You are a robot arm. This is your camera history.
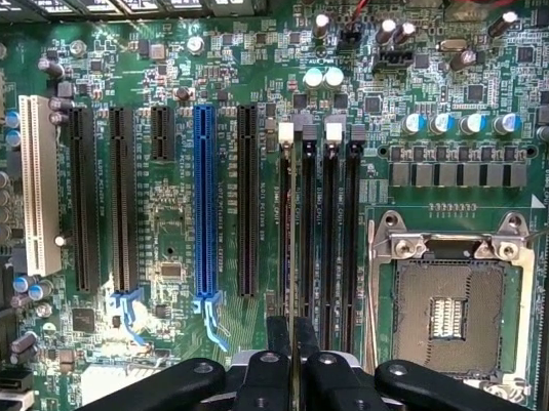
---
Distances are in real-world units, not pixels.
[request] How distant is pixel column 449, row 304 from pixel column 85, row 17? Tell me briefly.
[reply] About 22.0 cm apart.
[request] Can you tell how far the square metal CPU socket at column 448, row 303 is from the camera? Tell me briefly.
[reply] 19.3 cm or so.
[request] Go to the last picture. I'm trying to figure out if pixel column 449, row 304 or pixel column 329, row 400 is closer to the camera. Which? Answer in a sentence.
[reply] It's pixel column 329, row 400.
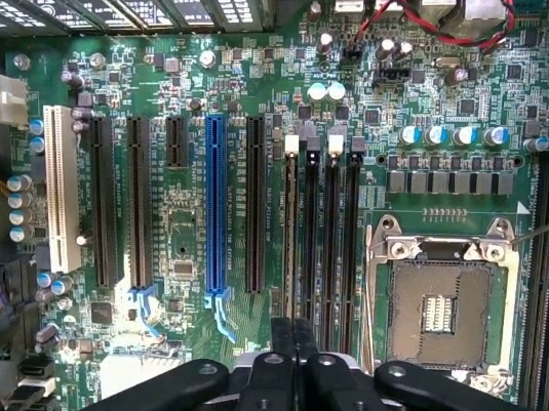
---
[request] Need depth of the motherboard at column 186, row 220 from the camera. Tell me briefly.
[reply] About 21.2 cm from the camera.
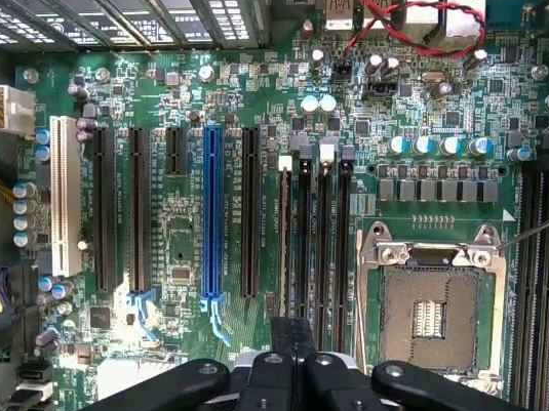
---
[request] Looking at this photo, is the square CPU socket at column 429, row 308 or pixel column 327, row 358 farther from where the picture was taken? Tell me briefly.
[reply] The square CPU socket at column 429, row 308, I'd say.
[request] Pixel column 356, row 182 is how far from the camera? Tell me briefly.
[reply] 21.4 cm or so.
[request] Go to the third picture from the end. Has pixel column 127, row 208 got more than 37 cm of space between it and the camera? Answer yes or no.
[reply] no
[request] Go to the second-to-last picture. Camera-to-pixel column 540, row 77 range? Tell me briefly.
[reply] 19.8 cm.
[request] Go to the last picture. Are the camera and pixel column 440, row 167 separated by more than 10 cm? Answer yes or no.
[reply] yes
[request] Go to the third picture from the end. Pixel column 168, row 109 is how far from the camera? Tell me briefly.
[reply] 18.4 cm from the camera.
